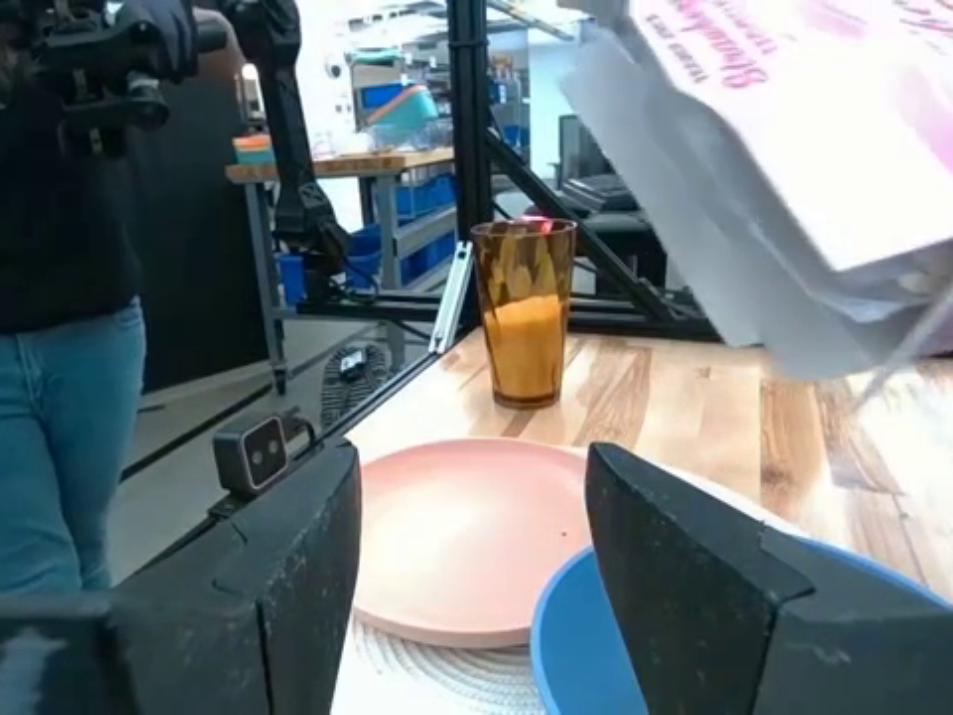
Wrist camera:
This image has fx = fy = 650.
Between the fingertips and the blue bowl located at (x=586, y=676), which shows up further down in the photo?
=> The blue bowl located at (x=586, y=676).
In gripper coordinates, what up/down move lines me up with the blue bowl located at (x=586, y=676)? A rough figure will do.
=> Down by 14cm.
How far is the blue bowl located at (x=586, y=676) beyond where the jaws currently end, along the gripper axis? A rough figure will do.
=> 9cm.
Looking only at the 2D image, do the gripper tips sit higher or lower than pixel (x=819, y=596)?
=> Higher.
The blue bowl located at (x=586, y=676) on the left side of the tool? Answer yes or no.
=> no
